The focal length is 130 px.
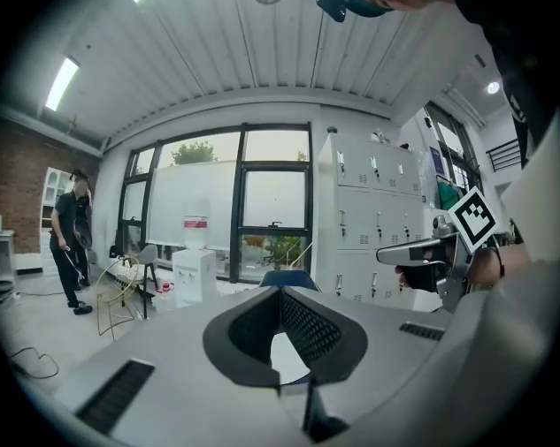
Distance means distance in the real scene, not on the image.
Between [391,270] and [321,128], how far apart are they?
1758 mm

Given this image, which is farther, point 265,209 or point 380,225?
point 265,209

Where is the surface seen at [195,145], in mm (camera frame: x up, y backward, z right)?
(1287, -1795, -1400)

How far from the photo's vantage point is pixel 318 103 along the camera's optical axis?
1421 millimetres

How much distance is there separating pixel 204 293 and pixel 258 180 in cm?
143.7

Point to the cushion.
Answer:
(287, 355)

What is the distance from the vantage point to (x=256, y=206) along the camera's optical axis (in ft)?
5.614

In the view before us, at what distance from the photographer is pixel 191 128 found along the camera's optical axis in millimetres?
1664

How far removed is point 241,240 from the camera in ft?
5.684

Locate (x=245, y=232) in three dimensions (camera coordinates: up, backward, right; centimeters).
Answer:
(-11.8, -165.8, -43.6)

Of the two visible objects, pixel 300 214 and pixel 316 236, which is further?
pixel 300 214

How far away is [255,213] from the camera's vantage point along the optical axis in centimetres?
171.1

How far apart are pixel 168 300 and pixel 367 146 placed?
228.8 cm

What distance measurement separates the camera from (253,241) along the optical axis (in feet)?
5.680

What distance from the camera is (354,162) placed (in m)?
0.919

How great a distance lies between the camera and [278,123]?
5.691 feet

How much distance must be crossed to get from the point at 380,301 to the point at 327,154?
1.345m

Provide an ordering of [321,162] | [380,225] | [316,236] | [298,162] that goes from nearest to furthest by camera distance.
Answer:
[380,225]
[321,162]
[316,236]
[298,162]
